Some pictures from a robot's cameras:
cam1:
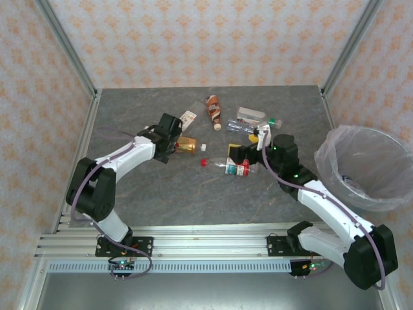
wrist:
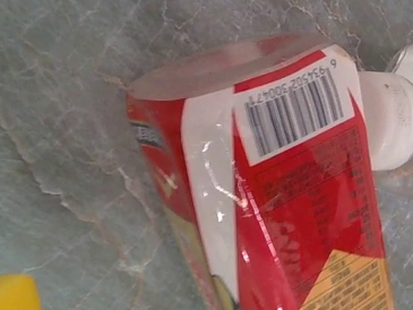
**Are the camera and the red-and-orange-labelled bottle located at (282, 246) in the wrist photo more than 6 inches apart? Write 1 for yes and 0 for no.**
0

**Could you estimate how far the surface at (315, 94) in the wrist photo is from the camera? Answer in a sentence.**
The camera sees the surface at (315, 94) in the wrist photo at a depth of 4.5 inches.

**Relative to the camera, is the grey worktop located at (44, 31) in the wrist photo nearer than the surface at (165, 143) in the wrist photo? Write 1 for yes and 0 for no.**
0

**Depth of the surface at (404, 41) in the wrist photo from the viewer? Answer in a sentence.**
The distance from the camera to the surface at (404, 41) in the wrist photo comes out to 8.2 inches.

